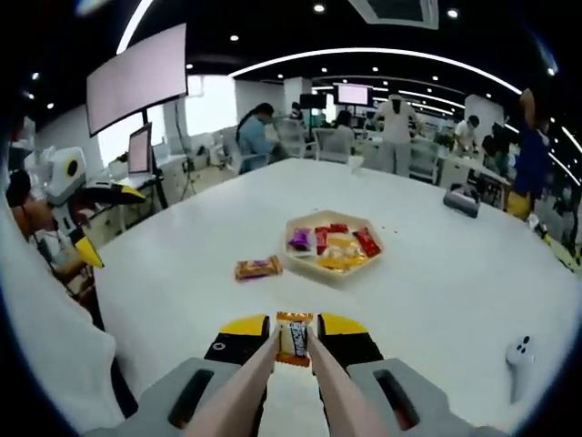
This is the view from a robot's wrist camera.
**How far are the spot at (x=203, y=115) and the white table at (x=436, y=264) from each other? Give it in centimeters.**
~540.9 centimeters.

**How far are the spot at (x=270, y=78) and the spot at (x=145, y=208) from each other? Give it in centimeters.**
~541.0 centimeters.

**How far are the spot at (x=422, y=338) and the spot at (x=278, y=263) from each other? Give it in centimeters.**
~27.8 centimeters.

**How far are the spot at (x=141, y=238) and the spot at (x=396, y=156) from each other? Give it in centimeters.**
~237.9 centimeters.

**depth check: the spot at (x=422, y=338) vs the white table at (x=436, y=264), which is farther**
The white table at (x=436, y=264).

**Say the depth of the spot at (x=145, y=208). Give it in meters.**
~2.163 meters.

